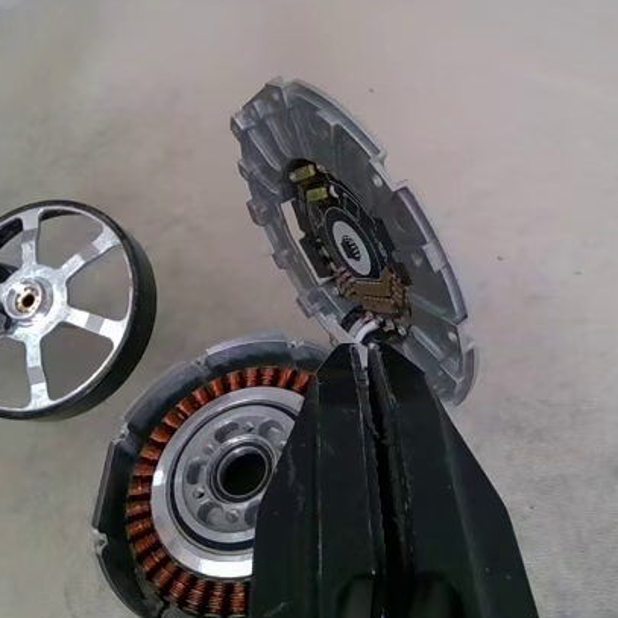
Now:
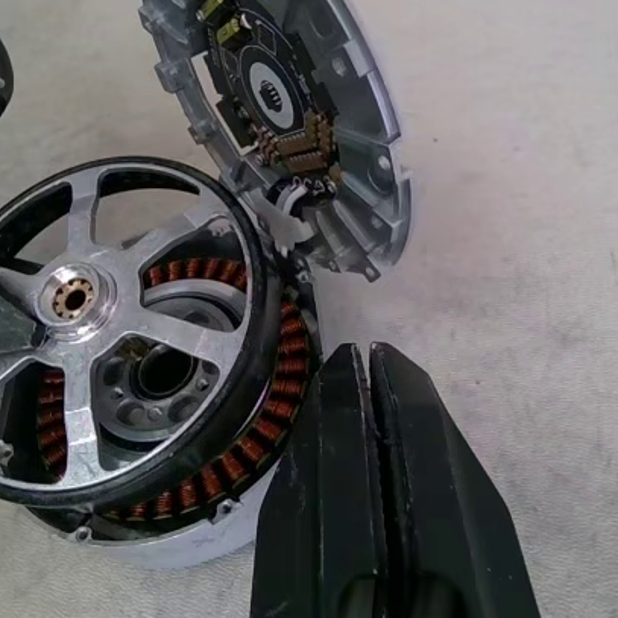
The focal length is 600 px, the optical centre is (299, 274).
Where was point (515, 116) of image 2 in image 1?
[577, 239]
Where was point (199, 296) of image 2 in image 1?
[274, 405]
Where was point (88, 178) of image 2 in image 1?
moved
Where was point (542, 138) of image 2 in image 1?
[603, 264]
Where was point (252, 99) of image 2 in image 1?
[334, 246]
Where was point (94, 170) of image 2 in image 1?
moved
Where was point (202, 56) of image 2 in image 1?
[290, 202]
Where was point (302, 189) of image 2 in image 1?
[374, 324]
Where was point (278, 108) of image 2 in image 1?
[357, 259]
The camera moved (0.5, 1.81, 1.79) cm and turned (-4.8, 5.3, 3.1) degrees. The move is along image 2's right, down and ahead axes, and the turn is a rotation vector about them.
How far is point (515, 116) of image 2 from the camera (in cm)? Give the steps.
Match in image 1: (577, 239)
Lens distortion: small
Corrected for the turn = (577, 239) rotated by (4.8, -5.3, -3.1) degrees = (511, 177)
Shift in y = 177 - 116 = 61 px
Pixels from centre = 177 - 274 = -97 px
Depth = (focal length * move down - pixels from centre * move ahead) / shift = (600 * 1.81 - (-97) * 1.79) / 61 = (1086 - (-173.63)) / 61 = 1259.63 / 61 = 20.6 cm
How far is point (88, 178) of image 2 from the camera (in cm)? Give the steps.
Match in image 1: it moved, so can't triangulate
Estimated depth ~ 14.9 cm
